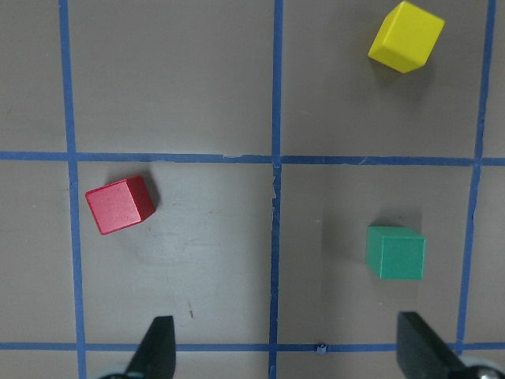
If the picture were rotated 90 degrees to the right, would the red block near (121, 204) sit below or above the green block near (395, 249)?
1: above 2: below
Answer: 1
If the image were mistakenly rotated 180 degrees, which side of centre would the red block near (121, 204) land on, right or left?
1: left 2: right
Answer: 2
